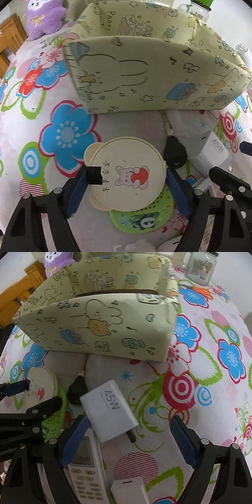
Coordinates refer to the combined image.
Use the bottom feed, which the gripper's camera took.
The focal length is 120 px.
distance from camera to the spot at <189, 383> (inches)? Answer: 5.7
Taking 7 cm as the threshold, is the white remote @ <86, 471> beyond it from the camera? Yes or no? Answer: yes
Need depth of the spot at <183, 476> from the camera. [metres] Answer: 0.106
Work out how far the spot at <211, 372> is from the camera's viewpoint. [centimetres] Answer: 14.5
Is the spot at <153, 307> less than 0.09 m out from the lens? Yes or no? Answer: yes
